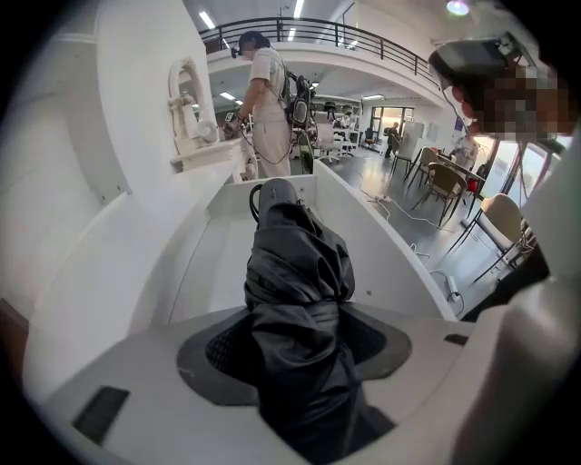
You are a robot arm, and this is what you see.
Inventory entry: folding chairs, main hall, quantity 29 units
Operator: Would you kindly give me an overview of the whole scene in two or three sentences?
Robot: The view is a wide-angle one of a bright indoor space, with a folded black umbrella in the foreground over a white open compartment. A person wearing a cap, light clothing and a backpack stands beyond it, near a white wall. Chairs, tables and more people are visible further back, and a railed upper level curves overhead.
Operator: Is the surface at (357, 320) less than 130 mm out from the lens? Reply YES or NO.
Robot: YES
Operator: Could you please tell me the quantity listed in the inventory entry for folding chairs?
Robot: The listed quantity is 29 units.
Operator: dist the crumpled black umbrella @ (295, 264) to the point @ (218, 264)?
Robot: 204 mm
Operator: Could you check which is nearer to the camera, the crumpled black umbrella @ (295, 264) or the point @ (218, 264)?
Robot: The crumpled black umbrella
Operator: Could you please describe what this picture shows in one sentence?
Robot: A folded black umbrella is held upright in front of the camera over a white, open box-like compartment, with people, chairs and tables in a bright indoor space behind it.
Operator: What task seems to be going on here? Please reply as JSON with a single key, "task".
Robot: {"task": "handling a folded black umbrella at a white open compartment"}
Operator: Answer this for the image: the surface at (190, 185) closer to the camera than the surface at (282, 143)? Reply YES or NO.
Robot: YES
